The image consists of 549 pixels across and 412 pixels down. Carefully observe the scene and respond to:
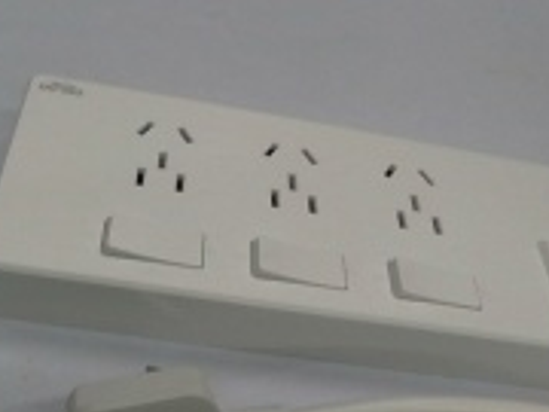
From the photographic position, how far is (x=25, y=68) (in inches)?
10.72

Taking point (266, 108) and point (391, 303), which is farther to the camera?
point (266, 108)

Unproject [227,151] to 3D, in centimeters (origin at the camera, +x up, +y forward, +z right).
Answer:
(1.9, 23.1, -1.7)

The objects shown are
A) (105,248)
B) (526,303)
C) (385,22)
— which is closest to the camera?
(105,248)

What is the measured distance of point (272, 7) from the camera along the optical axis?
1.157 ft

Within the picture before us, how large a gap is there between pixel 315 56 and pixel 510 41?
128 millimetres

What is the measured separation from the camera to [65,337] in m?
0.193

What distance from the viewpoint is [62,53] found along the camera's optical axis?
11.19 inches

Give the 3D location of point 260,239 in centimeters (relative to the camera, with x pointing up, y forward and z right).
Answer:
(-1.1, 20.3, -0.5)

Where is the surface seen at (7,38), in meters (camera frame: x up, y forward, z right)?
(0.072, 0.282, -0.115)

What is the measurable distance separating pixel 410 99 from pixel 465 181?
0.282ft

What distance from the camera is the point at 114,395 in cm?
14.8

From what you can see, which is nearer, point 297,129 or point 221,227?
point 221,227

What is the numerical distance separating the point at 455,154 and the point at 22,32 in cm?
18.9

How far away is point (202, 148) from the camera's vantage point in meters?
0.229

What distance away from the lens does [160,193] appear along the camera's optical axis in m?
0.210

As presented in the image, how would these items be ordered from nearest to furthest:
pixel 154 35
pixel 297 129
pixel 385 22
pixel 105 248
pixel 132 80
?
pixel 105 248
pixel 297 129
pixel 132 80
pixel 154 35
pixel 385 22

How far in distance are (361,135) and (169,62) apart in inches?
3.85

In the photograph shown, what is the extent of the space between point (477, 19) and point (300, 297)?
0.266m

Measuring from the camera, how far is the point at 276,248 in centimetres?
20.3

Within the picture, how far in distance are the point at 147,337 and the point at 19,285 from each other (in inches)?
1.65

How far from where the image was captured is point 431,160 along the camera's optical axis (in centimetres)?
25.7

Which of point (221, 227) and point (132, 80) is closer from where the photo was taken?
point (221, 227)
